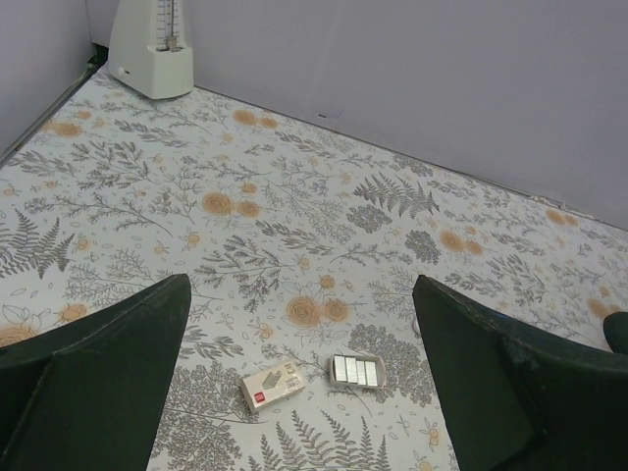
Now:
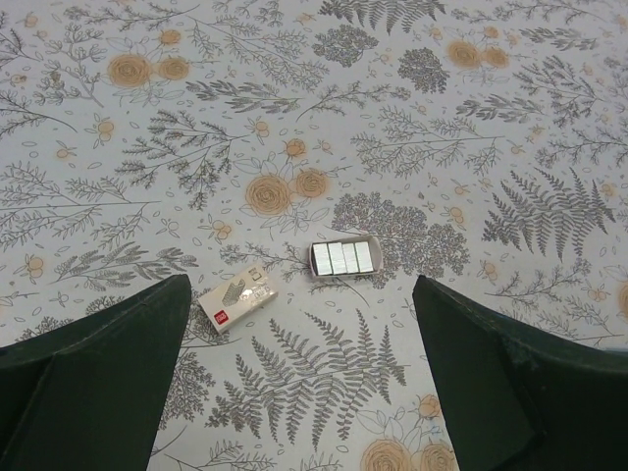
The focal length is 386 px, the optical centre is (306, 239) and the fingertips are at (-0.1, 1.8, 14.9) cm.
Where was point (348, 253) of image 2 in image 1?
[360, 368]
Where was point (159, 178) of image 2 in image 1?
[225, 282]
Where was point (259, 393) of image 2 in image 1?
out of view
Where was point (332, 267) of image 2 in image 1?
[347, 376]
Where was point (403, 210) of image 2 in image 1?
[403, 344]
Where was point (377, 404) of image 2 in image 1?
out of view
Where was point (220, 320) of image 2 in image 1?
[258, 399]
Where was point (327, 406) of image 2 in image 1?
out of view
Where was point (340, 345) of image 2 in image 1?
[346, 444]
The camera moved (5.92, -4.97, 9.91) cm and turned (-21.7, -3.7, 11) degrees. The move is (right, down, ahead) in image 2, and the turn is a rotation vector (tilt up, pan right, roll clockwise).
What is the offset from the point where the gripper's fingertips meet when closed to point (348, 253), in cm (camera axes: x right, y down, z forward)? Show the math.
In image 1: (360, 368)
Lens distortion: small
With the camera's turn undone = (360, 368) rotated by (21.7, 3.7, -11) degrees = (392, 204)
Parallax in y = 204 - 253 = -49 px
Pixels from centre = 204 - 239 = -35 px
Depth = (focal length × move down - pixels from centre × move ahead) / parallax = (386 × (-4.97) - (-35) × 9.91) / (-49) = (-1918.42 - (-346.85)) / (-49) = -1571.57 / (-49) = 32.1 cm
Right of the camera = (x - centre x) × depth / focal length = (348 - 306) × 32.1 / 386 = 3.5 cm
Down from the camera = (y - centre y) × depth / focal length = (253 - 239) × 32.1 / 386 = 1.2 cm
Offset = (right, down, depth) - fingertips = (3.5, 1.2, 32.1) - (-0.1, 1.8, 14.9) = (3.6, -0.6, 17.2) cm
If I closed now, would that point be between the fingertips? no
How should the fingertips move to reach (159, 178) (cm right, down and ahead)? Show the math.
In image 1: (225, 282)
Lens distortion: small
With the camera's turn undone = (225, 282) rotated by (21.7, 3.7, -11) degrees = (245, 147)
Parallax in x = 245 - 159 = 86 px
Pixels from centre = 245 - 306 = -61 px
Depth = (focal length × move right - pixels from centre × move ahead) / parallax = (386 × 5.92 - (-61) × 9.91) / 86 = (2285.12 - (-604.51)) / 86 = 2889.63 / 86 = 33.6 cm
Right of the camera = (x - centre x) × depth / focal length = (159 - 306) × 33.6 / 386 = -12.8 cm
Down from the camera = (y - centre y) × depth / focal length = (178 - 239) × 33.6 / 386 = -5.3 cm
Offset = (right, down, depth) - fingertips = (-12.8, -5.3, 33.6) - (-0.1, 1.8, 14.9) = (-12.7, -7.1, 18.7) cm
If I closed now, would that point be between the fingertips? no
